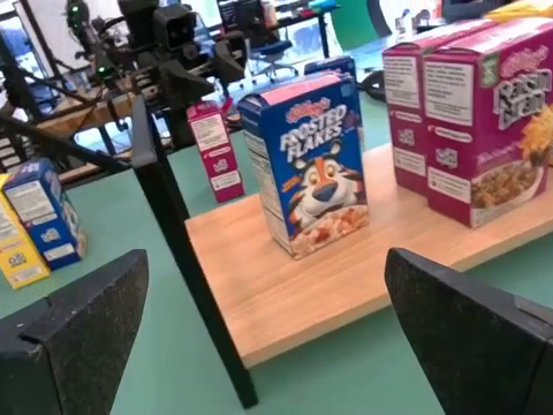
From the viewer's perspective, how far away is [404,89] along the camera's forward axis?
0.29m

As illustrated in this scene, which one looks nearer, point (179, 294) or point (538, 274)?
point (538, 274)

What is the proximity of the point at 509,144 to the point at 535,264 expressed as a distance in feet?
0.33

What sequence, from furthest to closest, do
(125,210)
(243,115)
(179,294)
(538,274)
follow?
(125,210) → (179,294) → (538,274) → (243,115)

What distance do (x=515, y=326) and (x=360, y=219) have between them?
23.8 cm

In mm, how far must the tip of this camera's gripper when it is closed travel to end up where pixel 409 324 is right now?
37

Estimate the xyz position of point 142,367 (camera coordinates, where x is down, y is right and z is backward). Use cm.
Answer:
(12.4, -10.4, -28.0)

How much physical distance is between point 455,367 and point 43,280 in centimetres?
46.8

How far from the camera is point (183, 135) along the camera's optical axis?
680 mm

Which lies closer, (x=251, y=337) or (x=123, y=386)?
(x=251, y=337)

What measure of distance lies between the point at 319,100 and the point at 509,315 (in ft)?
0.66

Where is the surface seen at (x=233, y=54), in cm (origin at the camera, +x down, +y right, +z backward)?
(-22.3, -6.4, -54.2)

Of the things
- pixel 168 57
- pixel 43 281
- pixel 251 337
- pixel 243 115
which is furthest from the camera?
pixel 168 57

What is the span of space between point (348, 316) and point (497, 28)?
0.21m

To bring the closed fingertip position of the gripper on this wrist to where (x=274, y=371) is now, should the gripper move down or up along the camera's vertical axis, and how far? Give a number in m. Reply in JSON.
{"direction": "down", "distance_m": 0.095}

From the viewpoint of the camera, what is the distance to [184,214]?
38.4 cm

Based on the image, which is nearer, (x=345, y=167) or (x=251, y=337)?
(x=251, y=337)

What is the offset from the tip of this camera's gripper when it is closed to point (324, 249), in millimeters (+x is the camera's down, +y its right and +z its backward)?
(14, 35, -184)

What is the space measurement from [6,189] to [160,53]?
0.26m

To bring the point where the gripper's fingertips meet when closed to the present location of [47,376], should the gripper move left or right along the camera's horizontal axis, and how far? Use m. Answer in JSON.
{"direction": "left", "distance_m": 0.037}

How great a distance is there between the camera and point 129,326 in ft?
0.29

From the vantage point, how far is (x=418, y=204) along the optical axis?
1.047 feet

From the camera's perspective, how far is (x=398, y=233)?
292mm

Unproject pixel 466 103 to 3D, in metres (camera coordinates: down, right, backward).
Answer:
(-0.063, 0.114, -0.236)

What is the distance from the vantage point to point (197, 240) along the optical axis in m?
0.34

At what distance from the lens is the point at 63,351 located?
60 mm

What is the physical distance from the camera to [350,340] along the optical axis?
0.887 feet
